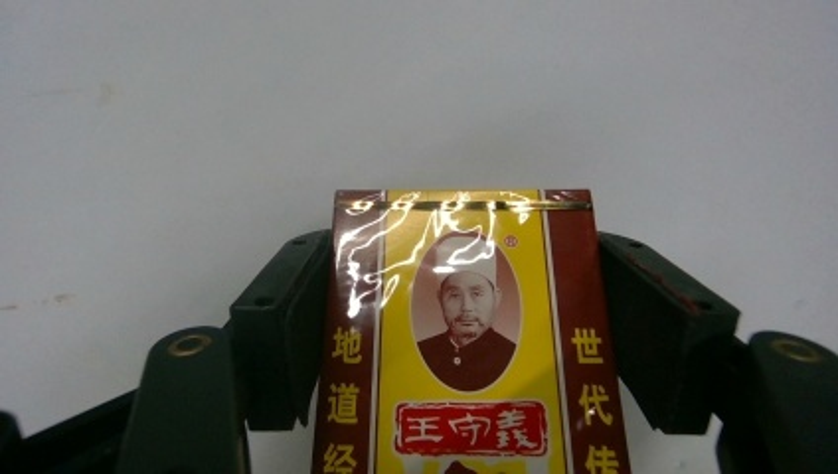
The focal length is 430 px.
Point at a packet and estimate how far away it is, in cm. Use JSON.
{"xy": [469, 374], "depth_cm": 7.3}
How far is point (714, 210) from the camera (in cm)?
12.1
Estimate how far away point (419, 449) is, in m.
0.069
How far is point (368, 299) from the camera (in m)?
0.078
